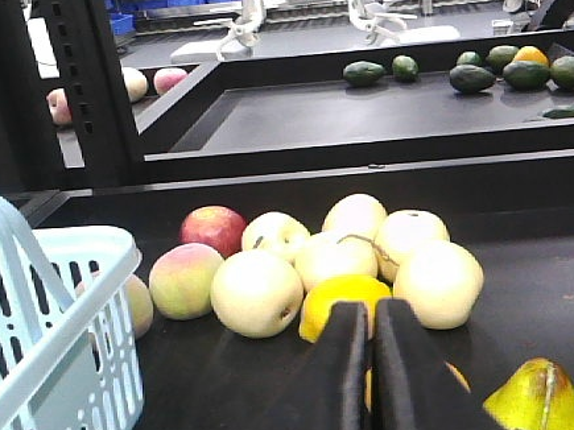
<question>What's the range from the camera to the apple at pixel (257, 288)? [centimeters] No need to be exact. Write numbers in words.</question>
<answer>Sixty centimetres</answer>
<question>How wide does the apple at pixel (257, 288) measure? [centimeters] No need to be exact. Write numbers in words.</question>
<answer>Eight centimetres</answer>
